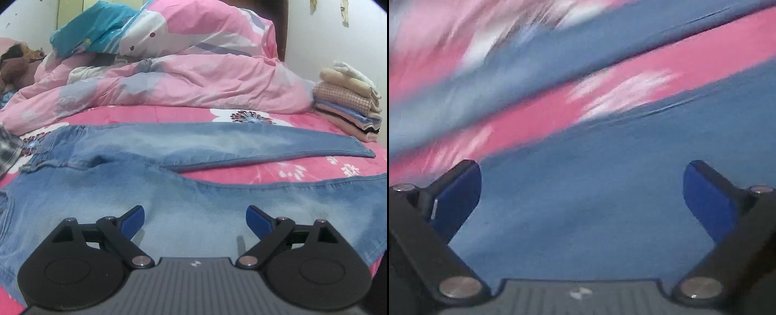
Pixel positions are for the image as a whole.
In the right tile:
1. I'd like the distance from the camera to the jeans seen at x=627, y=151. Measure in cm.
25
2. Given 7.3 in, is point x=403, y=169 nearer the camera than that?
nope
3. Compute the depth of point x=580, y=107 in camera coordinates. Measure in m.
0.32
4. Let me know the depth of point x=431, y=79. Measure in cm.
57
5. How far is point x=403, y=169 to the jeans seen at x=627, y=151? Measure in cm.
25
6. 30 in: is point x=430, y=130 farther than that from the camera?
nope
